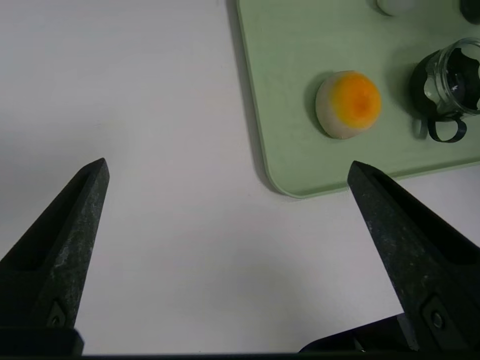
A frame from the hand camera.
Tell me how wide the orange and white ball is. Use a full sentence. To fit around the orange and white ball, the fingers should spread 6.2cm.
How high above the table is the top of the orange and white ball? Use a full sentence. Measured up from the table, the highest point of the orange and white ball is at 3.4cm.
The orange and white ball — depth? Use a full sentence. In this image, the depth of the orange and white ball is roughly 29.9cm.
